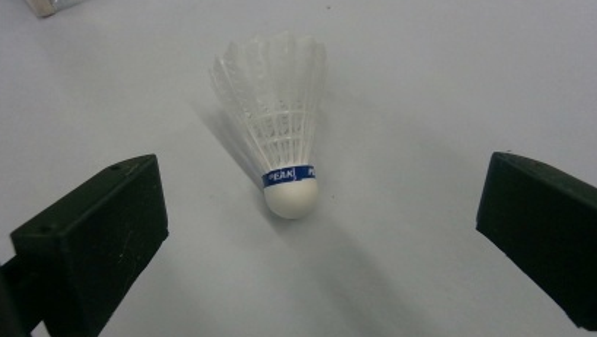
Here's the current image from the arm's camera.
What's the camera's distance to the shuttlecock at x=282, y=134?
around 154 mm
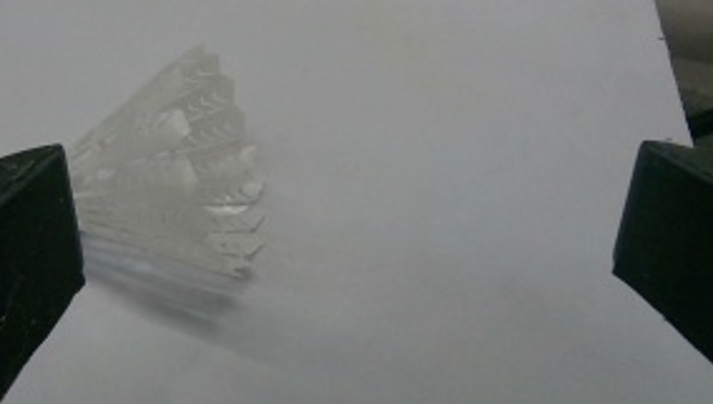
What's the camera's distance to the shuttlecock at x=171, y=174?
around 133 mm
